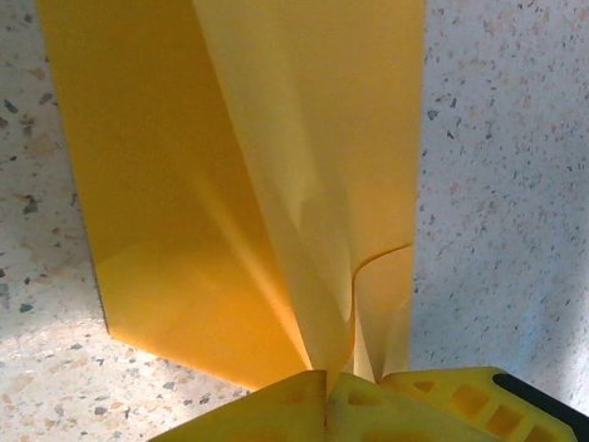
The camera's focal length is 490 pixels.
Query: Would the point at [74, 4] be more than 58 millimetres from the camera in this shot? Yes or no?
Result: Yes
Query: How far into the scene is the point at [541, 126], counting from the camera? Roughly is fine.
Result: About 183 millimetres
Query: Distance of the point at [106, 173] from the lens? Roughly is fine.
Result: About 98 millimetres
Query: How much extra distance from the camera does the point at [570, 163] have compared with the point at [484, 153]? Roughly is fine.
Result: About 36 millimetres
Query: How much distance lies between the point at [570, 163] and the point at [541, 126], point to point? Roughly is fine.
Result: About 34 millimetres
Query: the depth at the point at [89, 286]? Roughly is fine.
Result: About 106 millimetres
